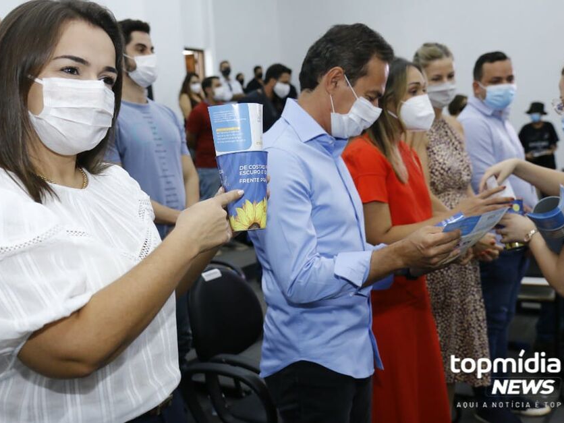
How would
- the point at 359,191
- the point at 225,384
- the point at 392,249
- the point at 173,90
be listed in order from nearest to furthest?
1. the point at 392,249
2. the point at 359,191
3. the point at 225,384
4. the point at 173,90

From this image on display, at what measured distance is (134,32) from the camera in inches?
116

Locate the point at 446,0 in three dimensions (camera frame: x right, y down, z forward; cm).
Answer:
(291, -373, 936)

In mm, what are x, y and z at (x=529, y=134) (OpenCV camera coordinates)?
(3082, -956, 6590)

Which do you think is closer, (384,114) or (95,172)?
(95,172)

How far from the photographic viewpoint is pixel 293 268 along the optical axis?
1.41m

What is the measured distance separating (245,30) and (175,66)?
408cm

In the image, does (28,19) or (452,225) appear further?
(452,225)

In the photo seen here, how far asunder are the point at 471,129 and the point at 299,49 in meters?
8.73

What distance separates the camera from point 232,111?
3.40ft

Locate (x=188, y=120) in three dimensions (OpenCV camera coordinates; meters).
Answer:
(-1.04, -1.01, 5.89)

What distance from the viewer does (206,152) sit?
581 centimetres

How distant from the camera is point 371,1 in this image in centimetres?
1010

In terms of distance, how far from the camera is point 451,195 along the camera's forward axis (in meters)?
2.62

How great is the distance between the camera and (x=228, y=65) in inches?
360

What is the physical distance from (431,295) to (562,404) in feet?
4.06

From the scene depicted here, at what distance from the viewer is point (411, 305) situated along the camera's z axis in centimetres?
201

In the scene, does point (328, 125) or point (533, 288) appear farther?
point (533, 288)

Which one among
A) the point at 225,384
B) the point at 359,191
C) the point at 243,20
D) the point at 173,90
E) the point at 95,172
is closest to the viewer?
the point at 95,172

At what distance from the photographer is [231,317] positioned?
93.9 inches

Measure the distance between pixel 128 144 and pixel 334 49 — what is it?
1.32 meters

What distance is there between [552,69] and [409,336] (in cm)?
824

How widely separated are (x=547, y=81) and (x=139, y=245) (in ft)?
30.1
